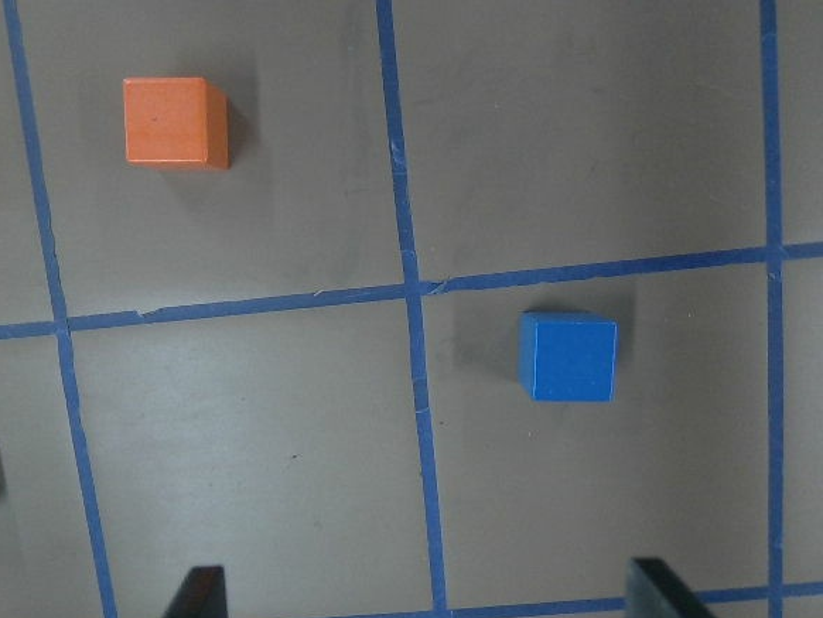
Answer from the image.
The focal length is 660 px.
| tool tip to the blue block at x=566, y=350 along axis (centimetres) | 23.8 |
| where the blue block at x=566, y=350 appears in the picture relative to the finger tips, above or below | above |
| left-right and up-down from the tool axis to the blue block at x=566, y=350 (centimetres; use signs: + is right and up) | [10.3, 2.5] |
